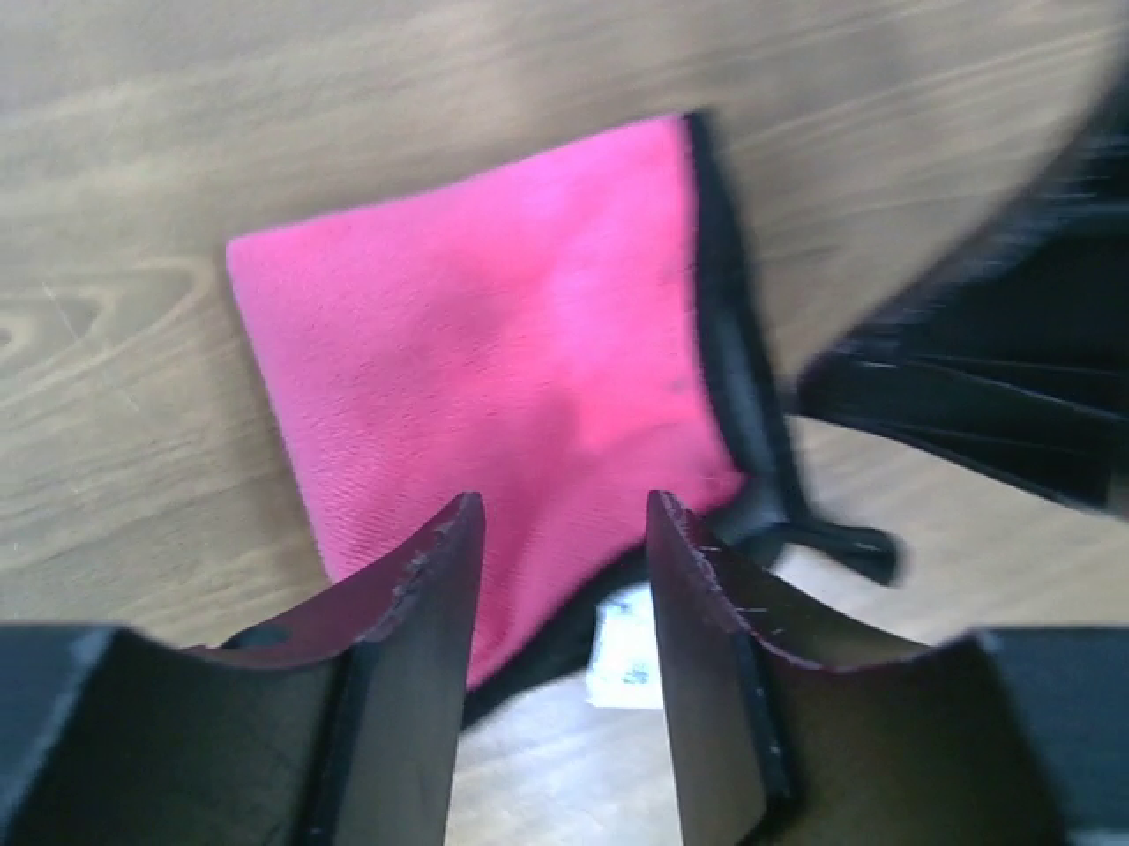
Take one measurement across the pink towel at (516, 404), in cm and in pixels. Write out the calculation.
Physical size: about 13.0 cm
Opposite edges: (453, 185), (572, 596)
Size in pixels = sqrt((572 - 453)^2 + (596 - 185)^2) = 428 px
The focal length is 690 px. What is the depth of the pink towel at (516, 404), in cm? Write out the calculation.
Distance = focal length * physical size / size in pixels = 690 * 13.0 / 428 = 21.0 cm
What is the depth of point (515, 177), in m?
0.21
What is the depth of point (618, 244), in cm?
21.8
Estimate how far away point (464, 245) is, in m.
0.21
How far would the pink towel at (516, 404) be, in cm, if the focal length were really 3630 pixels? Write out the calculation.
Distance = focal length * physical size / size in pixels = 3630 * 13.0 / 428 = 110.3 cm
